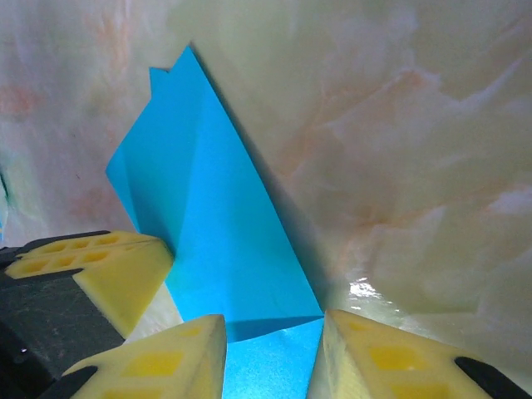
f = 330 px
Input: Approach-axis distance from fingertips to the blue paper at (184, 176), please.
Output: 0.059 metres
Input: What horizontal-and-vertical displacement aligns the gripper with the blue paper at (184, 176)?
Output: Left 0.037 metres and up 0.024 metres
